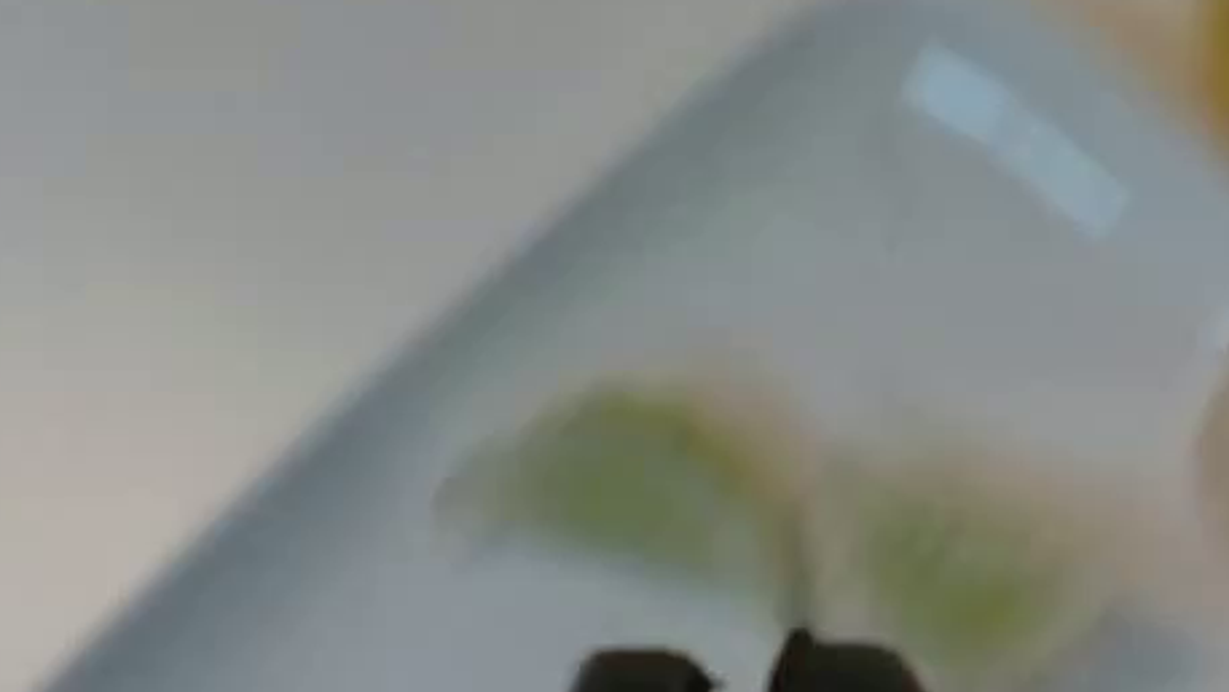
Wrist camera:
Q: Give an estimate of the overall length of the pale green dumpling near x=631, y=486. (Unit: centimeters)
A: 5.2
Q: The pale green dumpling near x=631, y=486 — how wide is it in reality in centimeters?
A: 2.9
